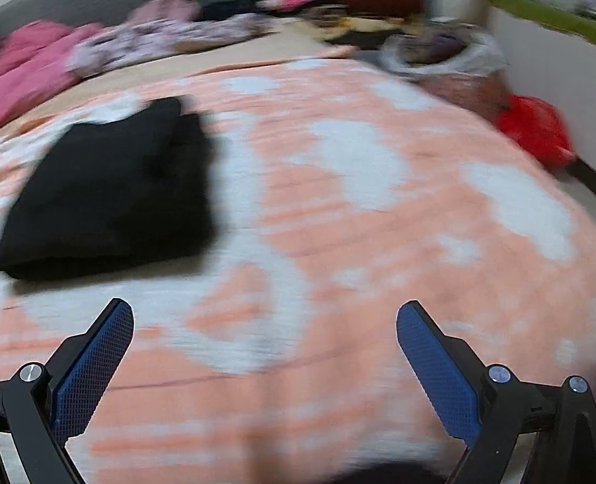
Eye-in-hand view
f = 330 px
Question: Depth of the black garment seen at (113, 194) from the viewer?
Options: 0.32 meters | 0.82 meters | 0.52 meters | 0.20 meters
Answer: 0.20 meters

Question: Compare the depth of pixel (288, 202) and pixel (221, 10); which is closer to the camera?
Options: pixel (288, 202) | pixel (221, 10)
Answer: pixel (288, 202)

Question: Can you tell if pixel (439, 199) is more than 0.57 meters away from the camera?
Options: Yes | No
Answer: No

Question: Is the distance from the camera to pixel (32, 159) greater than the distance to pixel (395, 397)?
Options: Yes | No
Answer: Yes

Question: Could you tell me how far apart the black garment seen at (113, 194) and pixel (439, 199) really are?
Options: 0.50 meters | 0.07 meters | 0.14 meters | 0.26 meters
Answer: 0.26 meters

